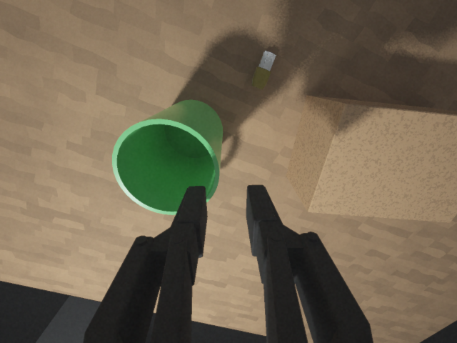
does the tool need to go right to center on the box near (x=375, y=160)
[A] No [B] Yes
[B] Yes
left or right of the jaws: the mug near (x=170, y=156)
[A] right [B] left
[B] left
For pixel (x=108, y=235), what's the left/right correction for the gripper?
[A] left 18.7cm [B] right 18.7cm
[A] left 18.7cm
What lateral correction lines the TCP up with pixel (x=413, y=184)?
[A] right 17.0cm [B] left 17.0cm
[A] right 17.0cm
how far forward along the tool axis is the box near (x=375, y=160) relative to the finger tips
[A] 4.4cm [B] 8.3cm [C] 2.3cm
[A] 4.4cm
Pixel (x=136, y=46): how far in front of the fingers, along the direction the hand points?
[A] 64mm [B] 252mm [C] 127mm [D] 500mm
[C] 127mm
